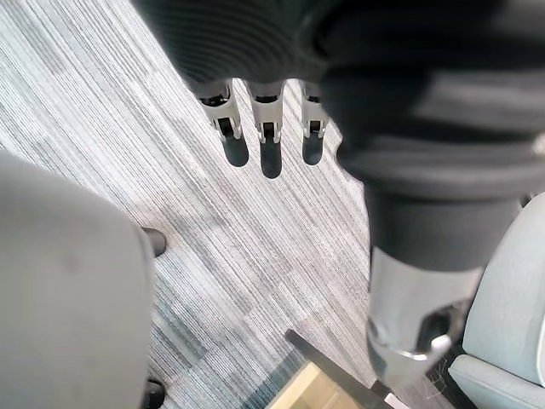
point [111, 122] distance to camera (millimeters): 501
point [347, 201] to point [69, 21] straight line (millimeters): 703
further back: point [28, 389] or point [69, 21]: point [69, 21]
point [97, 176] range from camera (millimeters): 486
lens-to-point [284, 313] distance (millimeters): 602
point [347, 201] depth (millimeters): 692
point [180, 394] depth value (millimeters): 507
